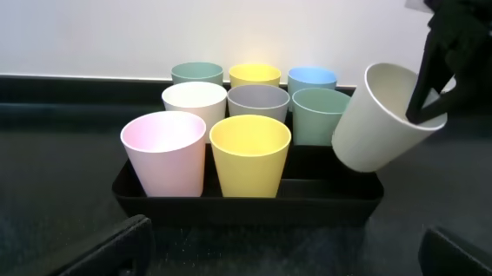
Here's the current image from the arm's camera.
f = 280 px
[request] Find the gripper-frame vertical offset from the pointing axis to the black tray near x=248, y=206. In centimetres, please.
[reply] 9 centimetres down
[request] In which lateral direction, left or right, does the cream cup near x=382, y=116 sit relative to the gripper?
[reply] Right
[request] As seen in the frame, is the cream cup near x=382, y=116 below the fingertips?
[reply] No
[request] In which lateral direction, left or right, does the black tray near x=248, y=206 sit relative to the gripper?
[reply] Left
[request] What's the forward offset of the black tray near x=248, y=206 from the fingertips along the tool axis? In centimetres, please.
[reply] 14 centimetres
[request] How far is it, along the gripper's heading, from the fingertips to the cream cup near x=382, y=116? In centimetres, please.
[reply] 14 centimetres
